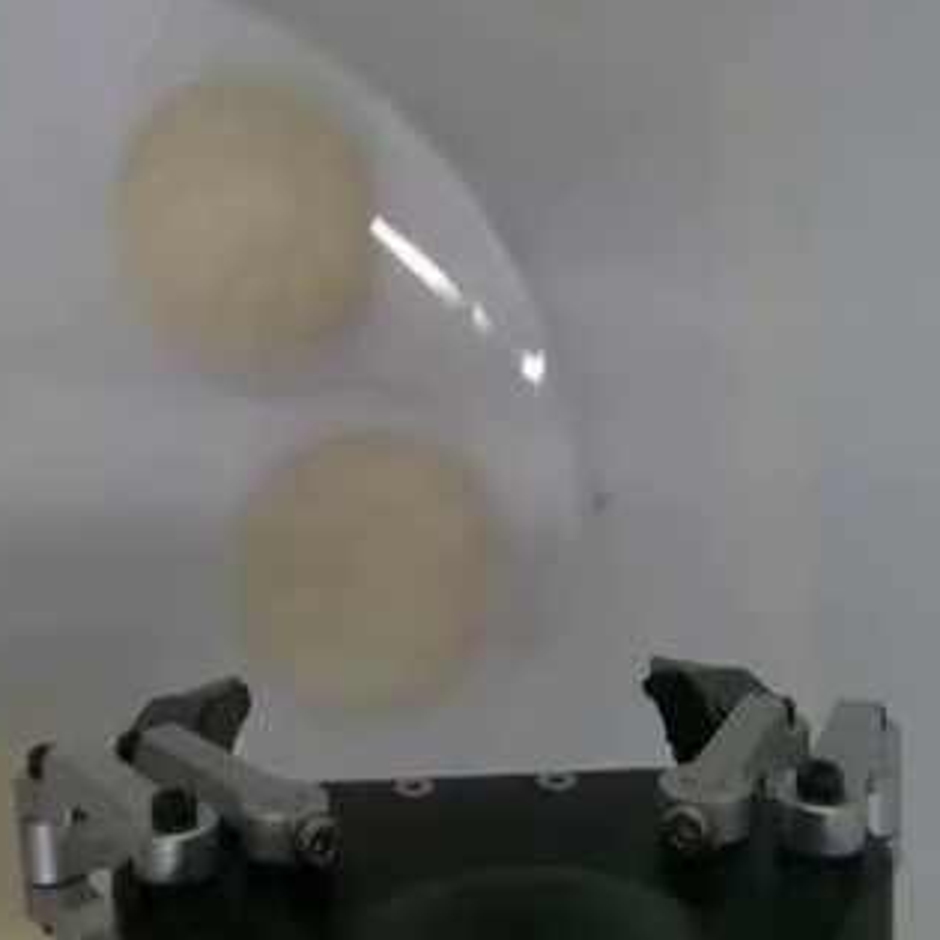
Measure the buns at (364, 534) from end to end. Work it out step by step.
Real size ≈ 9.0 cm
Endpoints: (364, 431), (364, 708)
Size in pixels = 708 - 431 = 277 px
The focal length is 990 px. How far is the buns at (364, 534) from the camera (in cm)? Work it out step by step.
Depth = focal length × real size / size in pixels = 990 × 9.0 / 277 = 32.2 cm
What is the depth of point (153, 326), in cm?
30.3
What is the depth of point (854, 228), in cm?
43.9
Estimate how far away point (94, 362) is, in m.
0.29
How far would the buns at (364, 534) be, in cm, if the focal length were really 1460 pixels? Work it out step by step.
Depth = focal length × real size / size in pixels = 1460 × 9.0 / 277 = 47.4 cm
